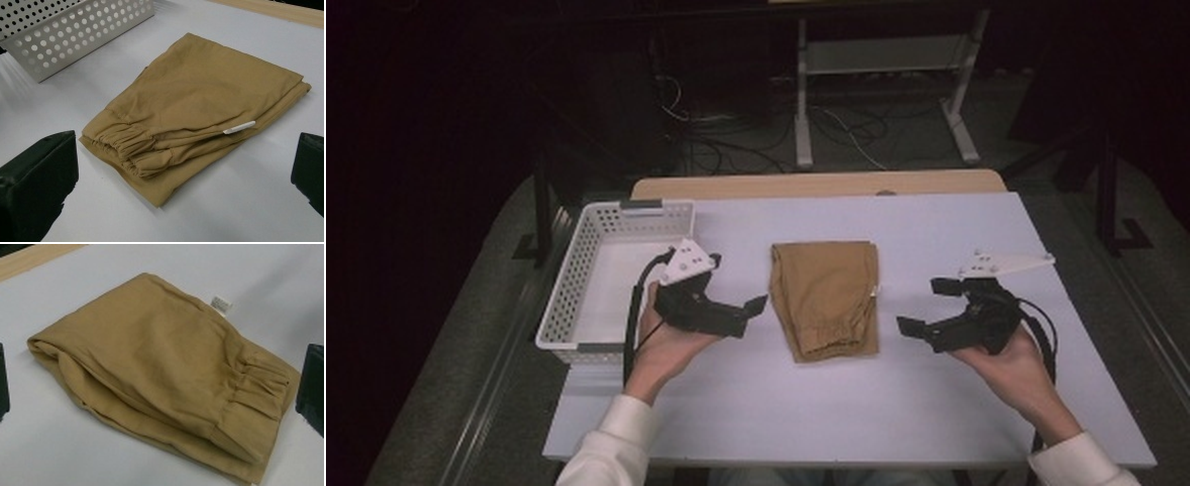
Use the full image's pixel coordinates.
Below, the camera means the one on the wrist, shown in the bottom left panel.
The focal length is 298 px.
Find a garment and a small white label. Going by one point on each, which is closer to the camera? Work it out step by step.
Garment: at (157, 369), depth: about 25.9 cm
Small white label: at (220, 301), depth: about 31.6 cm
Comparison: 25.9 < 31.6
Closer to the camera: garment
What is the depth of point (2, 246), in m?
1.81
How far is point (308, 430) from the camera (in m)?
0.25
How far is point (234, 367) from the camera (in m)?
0.26
